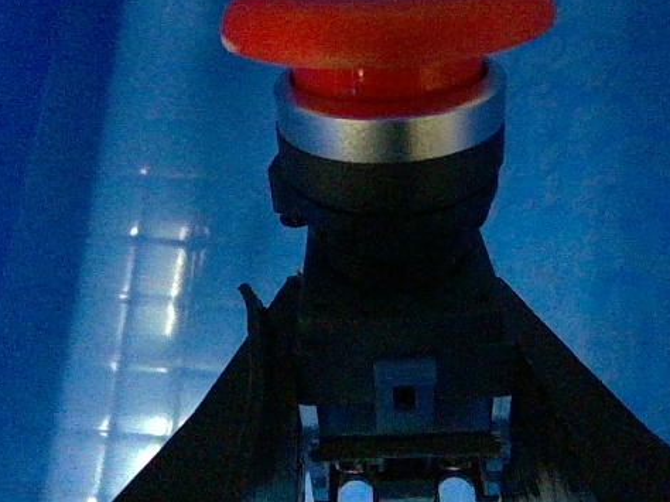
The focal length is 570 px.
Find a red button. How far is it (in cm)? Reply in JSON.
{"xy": [383, 30], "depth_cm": 6.1}
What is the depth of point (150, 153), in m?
0.232
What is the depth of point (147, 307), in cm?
21.9
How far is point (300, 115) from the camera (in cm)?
7.0
